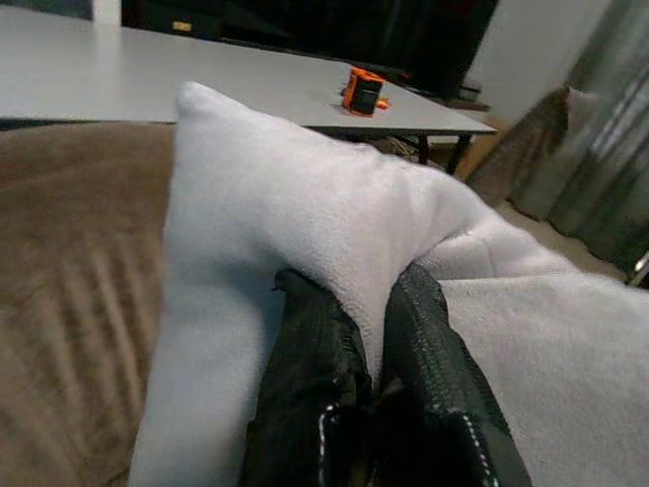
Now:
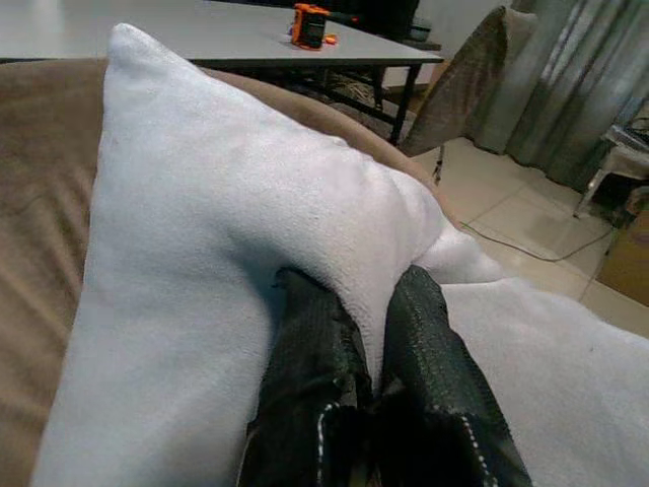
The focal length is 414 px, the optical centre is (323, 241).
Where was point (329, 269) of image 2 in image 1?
moved
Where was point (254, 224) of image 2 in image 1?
moved
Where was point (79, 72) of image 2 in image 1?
[118, 144]
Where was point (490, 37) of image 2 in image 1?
[549, 115]
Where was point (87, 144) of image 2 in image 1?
[113, 227]
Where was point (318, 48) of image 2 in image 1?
[370, 114]
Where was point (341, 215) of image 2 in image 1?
moved
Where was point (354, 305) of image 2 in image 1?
moved
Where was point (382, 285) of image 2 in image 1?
moved
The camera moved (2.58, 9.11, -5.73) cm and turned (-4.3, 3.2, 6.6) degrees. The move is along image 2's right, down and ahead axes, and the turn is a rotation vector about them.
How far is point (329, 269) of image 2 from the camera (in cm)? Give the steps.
In image 1: it moved, so can't triangulate
Estimated depth ≈ 7.2 cm
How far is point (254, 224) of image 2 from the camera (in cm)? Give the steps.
In image 1: it moved, so can't triangulate
Estimated depth ≈ 9.0 cm
